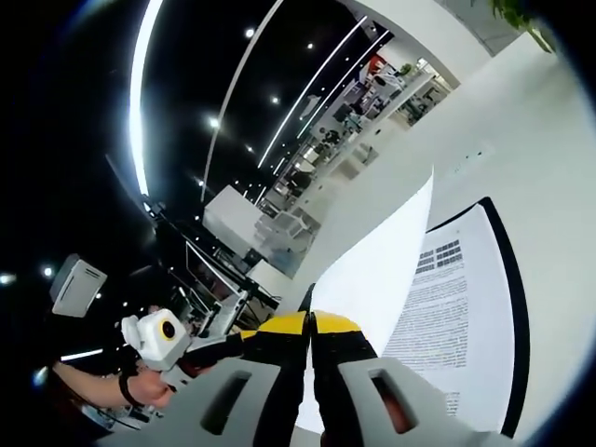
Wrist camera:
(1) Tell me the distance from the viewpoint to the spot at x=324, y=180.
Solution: 8.9 feet
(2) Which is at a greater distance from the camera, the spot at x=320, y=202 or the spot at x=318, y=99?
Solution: the spot at x=318, y=99
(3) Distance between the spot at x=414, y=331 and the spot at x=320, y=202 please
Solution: 9.0 feet
